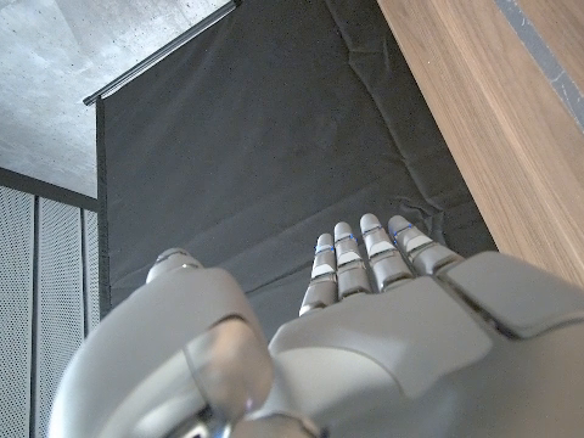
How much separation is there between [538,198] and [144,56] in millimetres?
1169

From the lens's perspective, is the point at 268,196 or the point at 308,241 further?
the point at 268,196

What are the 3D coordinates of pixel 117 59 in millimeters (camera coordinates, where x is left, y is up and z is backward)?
(585, 497, -986)

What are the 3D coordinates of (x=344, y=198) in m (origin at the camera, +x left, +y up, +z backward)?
(-0.110, 0.037, -0.549)

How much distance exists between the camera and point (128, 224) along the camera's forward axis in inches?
29.71

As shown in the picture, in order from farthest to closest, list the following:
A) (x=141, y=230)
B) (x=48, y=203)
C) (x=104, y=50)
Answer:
(x=48, y=203)
(x=104, y=50)
(x=141, y=230)

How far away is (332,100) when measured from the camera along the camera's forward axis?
62.5cm

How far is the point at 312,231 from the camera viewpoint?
1.824ft

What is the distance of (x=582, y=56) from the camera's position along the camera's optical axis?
0.20 metres

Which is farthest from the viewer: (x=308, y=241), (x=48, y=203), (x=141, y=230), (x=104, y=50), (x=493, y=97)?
(x=48, y=203)

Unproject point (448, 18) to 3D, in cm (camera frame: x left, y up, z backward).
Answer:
(-21.7, 25.5, -36.4)

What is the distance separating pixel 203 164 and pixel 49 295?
3.589 feet

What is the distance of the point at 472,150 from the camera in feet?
1.35

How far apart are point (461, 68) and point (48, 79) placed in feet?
4.09

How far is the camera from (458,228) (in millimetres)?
457

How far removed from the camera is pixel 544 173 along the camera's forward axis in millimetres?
275

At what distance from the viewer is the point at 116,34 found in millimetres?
923

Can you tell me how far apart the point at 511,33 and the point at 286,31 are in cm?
60.3

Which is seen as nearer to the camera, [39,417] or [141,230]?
[141,230]

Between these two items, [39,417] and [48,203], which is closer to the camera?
[39,417]

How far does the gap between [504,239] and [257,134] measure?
1.800ft

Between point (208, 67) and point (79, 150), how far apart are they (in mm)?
850

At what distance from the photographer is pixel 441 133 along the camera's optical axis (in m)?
0.51
